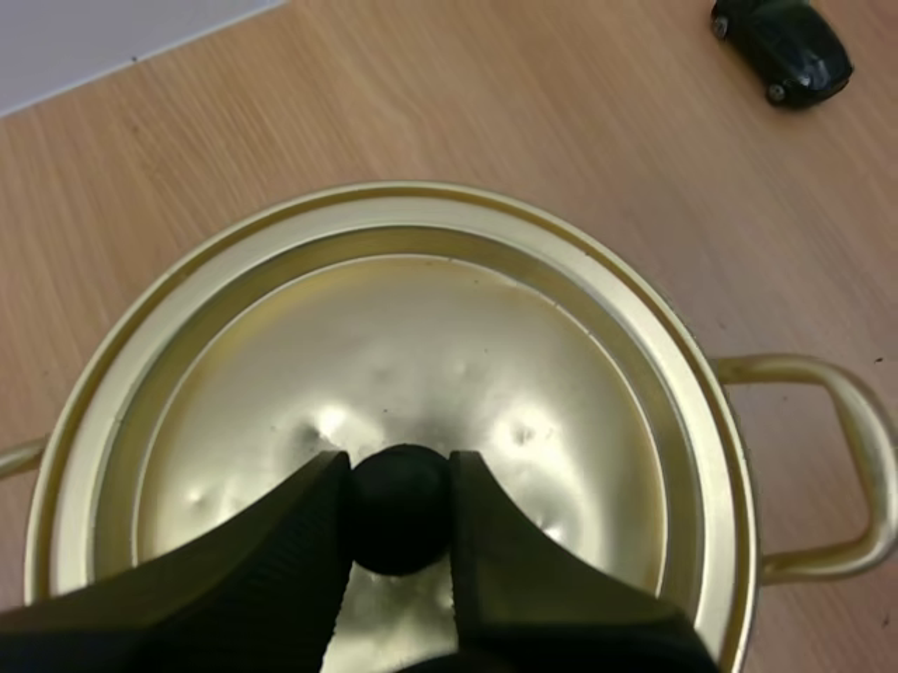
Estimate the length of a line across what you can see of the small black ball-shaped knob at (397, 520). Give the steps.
True span ≈ 2.7 cm
Opposite edges: (397, 446), (397, 575)
Apparent span = 575 - 446 = 129 px
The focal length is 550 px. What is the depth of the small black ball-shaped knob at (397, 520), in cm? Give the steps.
Distance from the camera = focal length · true span / apparent span = 550 · 2.7 / 129 = 11.5 cm
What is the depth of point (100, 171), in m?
0.240
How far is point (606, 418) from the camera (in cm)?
14.2
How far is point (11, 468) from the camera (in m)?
0.210
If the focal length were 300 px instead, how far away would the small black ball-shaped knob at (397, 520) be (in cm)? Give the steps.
Distance from the camera = focal length · true span / apparent span = 300 · 2.7 / 129 = 6.3 cm
